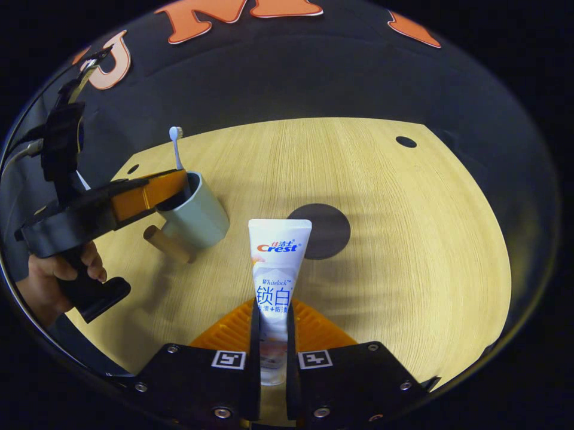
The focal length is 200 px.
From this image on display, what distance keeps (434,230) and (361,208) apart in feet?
0.44

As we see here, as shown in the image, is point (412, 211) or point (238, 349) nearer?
point (238, 349)

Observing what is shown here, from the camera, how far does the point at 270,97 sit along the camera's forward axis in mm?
467

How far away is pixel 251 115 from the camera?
0.52 metres

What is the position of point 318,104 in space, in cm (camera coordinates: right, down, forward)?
(10.2, -37.5, 48.3)

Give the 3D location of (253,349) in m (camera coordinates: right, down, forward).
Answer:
(-0.015, 0.078, 0.075)

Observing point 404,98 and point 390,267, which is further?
point 404,98

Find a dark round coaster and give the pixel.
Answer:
(324, 230)

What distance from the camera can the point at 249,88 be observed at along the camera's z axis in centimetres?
43.9

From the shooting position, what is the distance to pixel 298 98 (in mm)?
470

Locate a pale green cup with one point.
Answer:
(196, 212)

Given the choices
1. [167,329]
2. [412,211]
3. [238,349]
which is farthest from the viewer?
[412,211]

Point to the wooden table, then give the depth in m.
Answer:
(393, 239), 0.240 m

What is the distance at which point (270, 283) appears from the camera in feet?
0.38

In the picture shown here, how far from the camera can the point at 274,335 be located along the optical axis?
0.10m

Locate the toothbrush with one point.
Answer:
[174, 136]

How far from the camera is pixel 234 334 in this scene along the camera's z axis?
0.283ft

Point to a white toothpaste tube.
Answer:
(276,269)

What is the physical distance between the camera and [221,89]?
433mm

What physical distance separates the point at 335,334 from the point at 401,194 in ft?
0.93

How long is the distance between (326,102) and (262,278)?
0.57m

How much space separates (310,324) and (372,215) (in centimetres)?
21.4
